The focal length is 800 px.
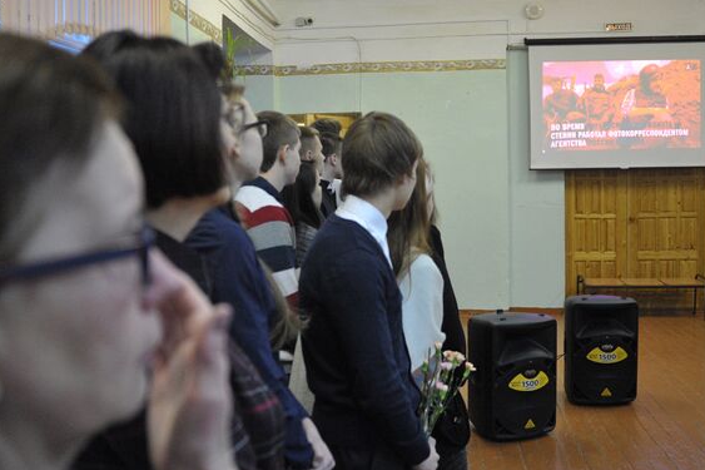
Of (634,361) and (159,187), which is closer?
(159,187)

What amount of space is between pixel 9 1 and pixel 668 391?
5.01 metres

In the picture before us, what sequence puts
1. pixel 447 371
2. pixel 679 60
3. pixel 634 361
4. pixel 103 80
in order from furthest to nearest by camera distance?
pixel 679 60
pixel 634 361
pixel 447 371
pixel 103 80

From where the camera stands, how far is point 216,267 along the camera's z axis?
1.50 metres

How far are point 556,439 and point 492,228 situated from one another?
15.6 feet

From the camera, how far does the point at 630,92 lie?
9.16 m

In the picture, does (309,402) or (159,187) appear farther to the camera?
(309,402)

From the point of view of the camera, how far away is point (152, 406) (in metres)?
0.74

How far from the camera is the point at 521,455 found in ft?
15.2

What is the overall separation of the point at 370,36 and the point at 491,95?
1.57 meters

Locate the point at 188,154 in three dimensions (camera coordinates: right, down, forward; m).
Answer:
(-0.24, -0.12, 1.16)

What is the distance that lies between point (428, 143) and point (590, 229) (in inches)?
85.2

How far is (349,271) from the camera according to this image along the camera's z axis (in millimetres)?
2075

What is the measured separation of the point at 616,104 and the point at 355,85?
9.86 ft

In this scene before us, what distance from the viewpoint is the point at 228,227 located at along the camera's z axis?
156cm

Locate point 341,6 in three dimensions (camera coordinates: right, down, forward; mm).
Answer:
(-133, -2674, 9355)

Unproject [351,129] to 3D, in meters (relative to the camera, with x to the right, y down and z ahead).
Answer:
(0.00, -0.33, 2.49)

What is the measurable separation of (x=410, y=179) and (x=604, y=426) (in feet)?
10.9

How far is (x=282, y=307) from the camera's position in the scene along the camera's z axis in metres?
1.89

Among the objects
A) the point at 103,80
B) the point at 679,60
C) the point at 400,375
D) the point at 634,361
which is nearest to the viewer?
the point at 103,80

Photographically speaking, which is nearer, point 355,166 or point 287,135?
point 355,166

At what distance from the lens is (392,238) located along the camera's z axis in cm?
299

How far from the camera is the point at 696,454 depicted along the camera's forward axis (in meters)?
4.56
